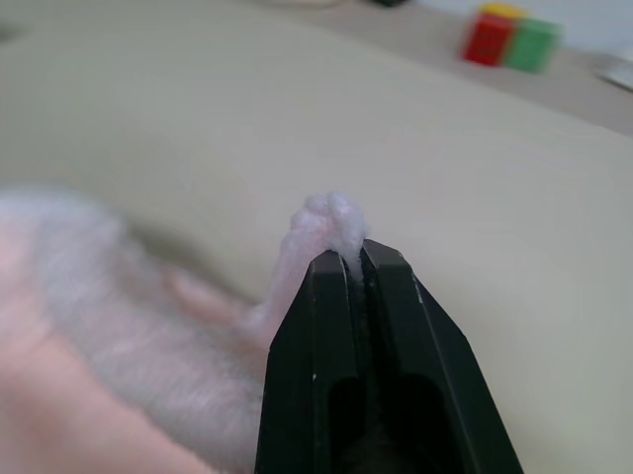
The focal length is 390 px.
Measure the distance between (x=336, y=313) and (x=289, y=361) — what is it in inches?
0.46

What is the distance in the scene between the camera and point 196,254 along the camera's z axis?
192mm

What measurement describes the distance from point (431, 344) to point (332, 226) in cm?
4.3

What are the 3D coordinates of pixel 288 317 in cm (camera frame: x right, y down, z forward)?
(-0.4, 1.5, 7.1)

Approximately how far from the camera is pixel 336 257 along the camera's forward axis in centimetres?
8.7

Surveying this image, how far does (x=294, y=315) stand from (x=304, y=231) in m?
0.040

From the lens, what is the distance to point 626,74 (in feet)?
1.315

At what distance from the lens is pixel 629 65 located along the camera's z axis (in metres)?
0.411

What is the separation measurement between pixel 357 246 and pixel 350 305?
0.068ft

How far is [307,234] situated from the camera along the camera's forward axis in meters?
0.106

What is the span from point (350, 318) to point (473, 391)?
2.2 cm

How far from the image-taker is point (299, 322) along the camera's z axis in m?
0.069

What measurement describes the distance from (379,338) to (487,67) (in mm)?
451

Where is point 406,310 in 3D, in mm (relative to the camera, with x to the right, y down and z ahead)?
(17, 13, 67)

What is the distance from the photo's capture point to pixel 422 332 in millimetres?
65

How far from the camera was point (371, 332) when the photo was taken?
0.073 meters

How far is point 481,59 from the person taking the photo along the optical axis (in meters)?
0.424

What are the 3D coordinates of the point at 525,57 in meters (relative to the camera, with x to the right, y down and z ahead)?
(0.231, -0.193, 0.415)
